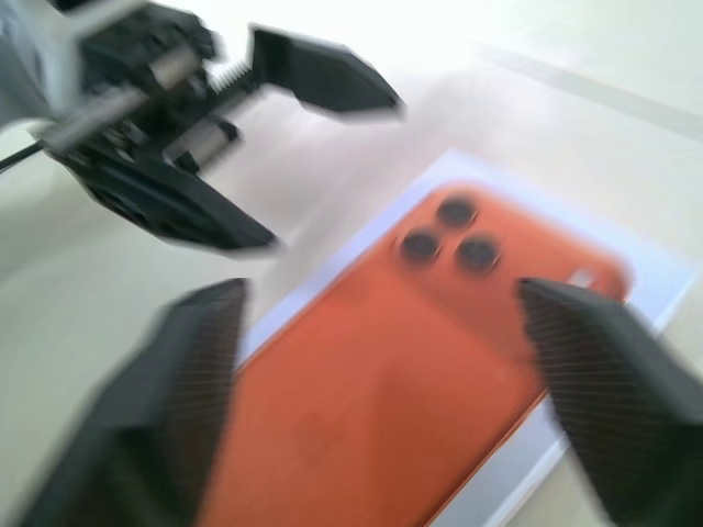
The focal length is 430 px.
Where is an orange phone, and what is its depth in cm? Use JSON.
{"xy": [321, 445], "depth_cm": 12.6}
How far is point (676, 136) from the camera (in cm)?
19.9
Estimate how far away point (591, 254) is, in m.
0.15
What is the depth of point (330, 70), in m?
0.17
